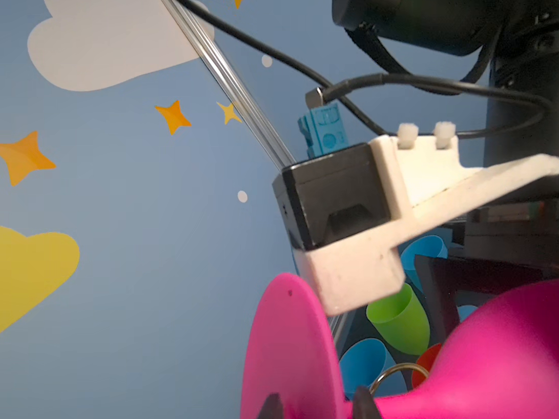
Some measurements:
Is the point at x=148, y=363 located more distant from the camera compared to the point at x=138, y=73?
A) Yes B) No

B

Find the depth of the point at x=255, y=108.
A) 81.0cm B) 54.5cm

A

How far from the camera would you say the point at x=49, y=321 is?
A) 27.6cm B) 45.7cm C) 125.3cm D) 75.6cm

B

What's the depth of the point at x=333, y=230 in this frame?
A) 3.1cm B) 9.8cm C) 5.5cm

B

